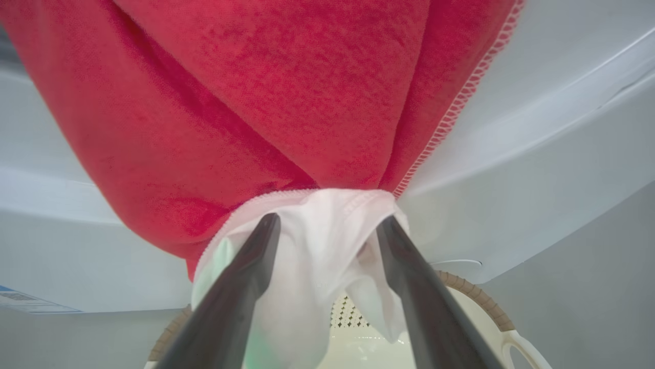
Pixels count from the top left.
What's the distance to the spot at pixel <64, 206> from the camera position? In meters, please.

0.142 m.

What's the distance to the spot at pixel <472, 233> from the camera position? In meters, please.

0.222 m.

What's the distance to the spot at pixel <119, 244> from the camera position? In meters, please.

0.175 m.

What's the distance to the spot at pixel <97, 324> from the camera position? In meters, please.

0.302 m.

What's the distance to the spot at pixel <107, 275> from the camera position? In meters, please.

0.211 m.

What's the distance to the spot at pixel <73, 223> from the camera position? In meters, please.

0.151 m.

